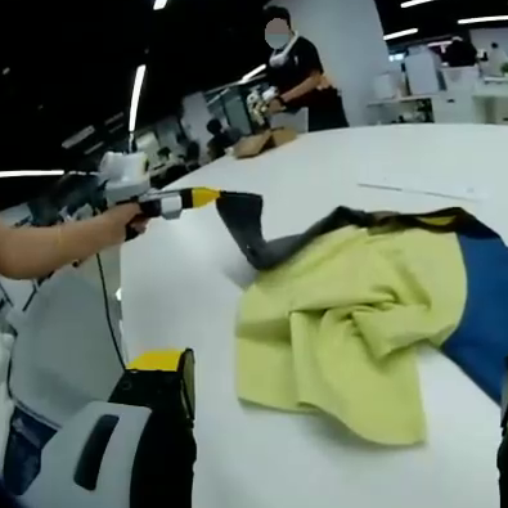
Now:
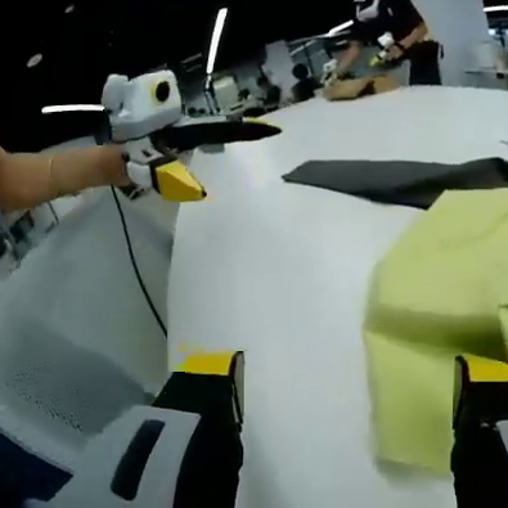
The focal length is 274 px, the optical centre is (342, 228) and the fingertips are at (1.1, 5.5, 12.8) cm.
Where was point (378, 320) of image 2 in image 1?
[241, 329]
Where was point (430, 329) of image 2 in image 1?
[265, 331]
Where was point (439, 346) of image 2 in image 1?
[272, 340]
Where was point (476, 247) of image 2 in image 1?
[305, 276]
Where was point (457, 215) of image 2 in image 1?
[304, 253]
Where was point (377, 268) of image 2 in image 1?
[240, 298]
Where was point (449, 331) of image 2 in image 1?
[276, 330]
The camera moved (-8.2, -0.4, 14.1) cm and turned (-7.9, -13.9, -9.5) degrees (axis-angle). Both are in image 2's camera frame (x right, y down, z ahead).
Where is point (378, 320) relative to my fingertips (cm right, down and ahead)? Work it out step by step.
Same point in image 1: (241, 329)
Lens distortion: too large to triangulate
Estimated depth ≈ 18.3 cm
Right of the camera ≈ 2.5 cm
Down from the camera ≈ 6.5 cm
Offset = (right, down, depth) - fingertips = (2.5, 6.5, 18.3) - (1.1, 5.5, 12.8) = (1.4, 1.0, 5.5) cm
Would closing now pinch that exact spot? no
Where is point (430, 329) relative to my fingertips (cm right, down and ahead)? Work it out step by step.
Same point in image 1: (265, 331)
Lens distortion: too large to triangulate
Estimated depth ≈ 16.0 cm
Right of the camera ≈ 5.6 cm
Down from the camera ≈ 6.5 cm
Offset = (right, down, depth) - fingertips = (5.6, 6.5, 16.0) - (1.1, 5.5, 12.8) = (4.5, 1.0, 3.2) cm
Would closing now pinch that exact spot? no
